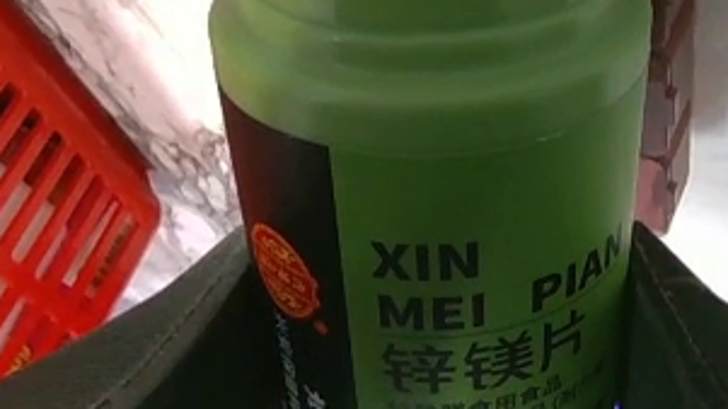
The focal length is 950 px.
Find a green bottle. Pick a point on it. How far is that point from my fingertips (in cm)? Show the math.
Where the fingertips would meet: pixel (454, 230), depth ≈ 14.9 cm
Green bottle: pixel (431, 64), depth ≈ 8.8 cm
Forward = object depth − fingertip depth = 8.8 − 14.9 = -6.1 cm
Right of the fingertips ≈ 0.0 cm
Down from the fingertips ≈ -2.3 cm
Straight-line distance = √(forward² + right² + down²) = √((-6.1)² + 0.0² + (-2.3)²) = 6.5 cm
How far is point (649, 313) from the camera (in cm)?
10.3
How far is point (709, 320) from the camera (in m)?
0.096
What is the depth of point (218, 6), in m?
0.100
